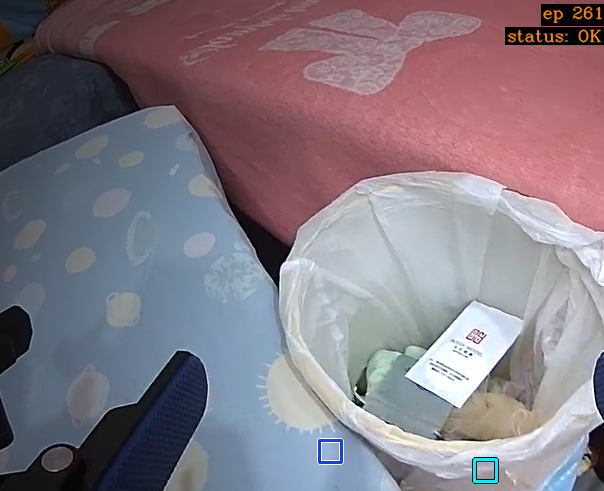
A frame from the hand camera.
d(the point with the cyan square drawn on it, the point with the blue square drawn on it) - 9 centimetres
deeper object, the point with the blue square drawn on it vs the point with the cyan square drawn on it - the point with the blue square drawn on it
